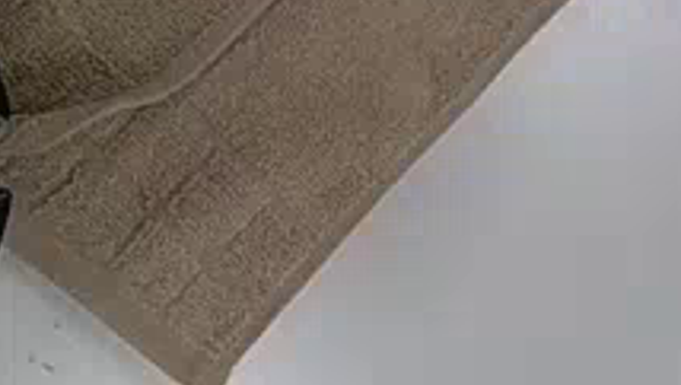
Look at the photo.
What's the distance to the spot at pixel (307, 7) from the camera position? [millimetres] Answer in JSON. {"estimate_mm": 231}
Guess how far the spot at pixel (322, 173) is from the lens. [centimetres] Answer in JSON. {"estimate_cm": 24.1}
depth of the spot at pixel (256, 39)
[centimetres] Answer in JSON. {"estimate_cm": 22.4}
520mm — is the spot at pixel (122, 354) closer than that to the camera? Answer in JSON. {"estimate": true}
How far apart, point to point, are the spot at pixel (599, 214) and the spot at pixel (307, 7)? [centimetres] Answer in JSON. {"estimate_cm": 16.5}
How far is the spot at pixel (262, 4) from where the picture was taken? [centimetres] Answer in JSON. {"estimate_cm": 22.3}
